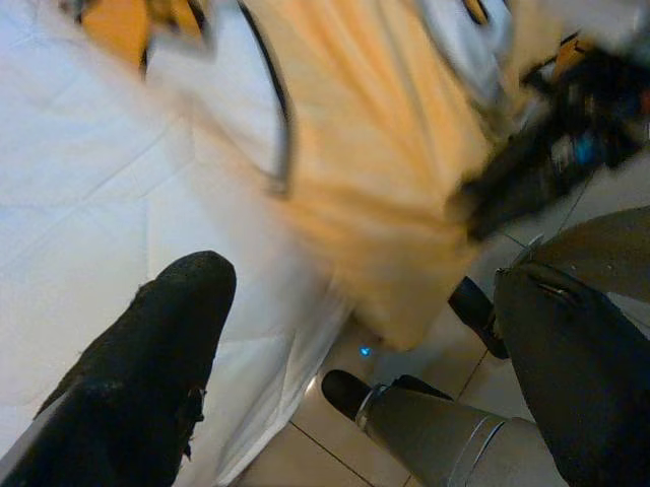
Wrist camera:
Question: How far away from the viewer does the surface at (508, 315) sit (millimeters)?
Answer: The depth is 95 millimeters.

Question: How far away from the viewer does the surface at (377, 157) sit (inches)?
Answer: I'd say 9.4 inches.

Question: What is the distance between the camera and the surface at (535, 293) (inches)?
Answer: 3.4 inches, roughly.

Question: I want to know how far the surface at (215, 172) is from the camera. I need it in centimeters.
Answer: Somewhere near 24.6 centimeters.

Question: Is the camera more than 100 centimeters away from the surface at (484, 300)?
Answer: no

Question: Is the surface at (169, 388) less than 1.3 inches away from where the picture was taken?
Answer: no

